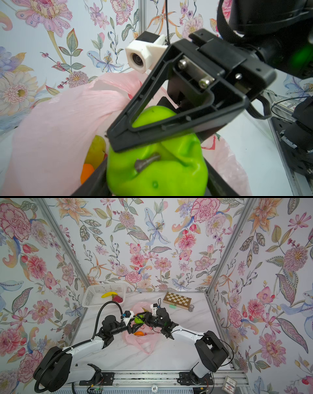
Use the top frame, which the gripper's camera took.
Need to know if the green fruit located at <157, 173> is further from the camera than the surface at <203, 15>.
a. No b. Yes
a. No

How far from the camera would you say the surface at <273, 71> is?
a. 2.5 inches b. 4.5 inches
a. 2.5 inches

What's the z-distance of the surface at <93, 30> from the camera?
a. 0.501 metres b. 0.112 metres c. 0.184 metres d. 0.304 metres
a. 0.501 metres

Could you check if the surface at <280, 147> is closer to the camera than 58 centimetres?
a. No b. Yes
b. Yes

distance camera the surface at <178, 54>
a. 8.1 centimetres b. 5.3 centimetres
a. 8.1 centimetres

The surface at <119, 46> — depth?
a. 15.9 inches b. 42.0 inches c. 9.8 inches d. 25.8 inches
d. 25.8 inches

